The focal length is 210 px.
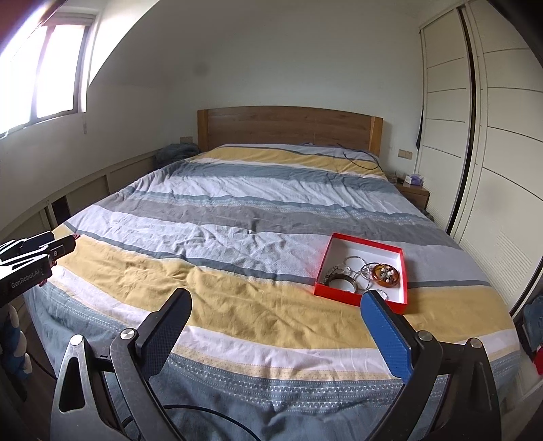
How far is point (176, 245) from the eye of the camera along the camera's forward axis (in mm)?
550

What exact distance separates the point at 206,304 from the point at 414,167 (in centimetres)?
234.4

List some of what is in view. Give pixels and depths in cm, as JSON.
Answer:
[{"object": "nightstand", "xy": [412, 195], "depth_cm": 161.7}, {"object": "tray", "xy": [339, 292], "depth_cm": 39.1}]

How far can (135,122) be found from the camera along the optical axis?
4.801ft

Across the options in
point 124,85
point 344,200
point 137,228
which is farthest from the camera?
point 124,85

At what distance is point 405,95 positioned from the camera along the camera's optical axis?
148.4 centimetres

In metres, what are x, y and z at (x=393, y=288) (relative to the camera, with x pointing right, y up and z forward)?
(0.281, -0.137, 0.431)

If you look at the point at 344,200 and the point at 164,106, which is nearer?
the point at 344,200

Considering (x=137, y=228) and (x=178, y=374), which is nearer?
(x=178, y=374)

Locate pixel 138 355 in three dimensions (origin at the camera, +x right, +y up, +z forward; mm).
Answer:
(-54, -48, 58)

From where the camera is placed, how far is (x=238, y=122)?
6.084 feet

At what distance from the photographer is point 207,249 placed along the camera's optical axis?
0.538 m

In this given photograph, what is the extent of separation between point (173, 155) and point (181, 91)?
2.548ft

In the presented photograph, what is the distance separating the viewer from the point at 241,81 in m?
1.682

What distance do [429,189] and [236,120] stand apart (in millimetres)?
2002

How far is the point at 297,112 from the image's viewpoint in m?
1.738

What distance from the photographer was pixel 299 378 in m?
0.252

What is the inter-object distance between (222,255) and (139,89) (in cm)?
202.0
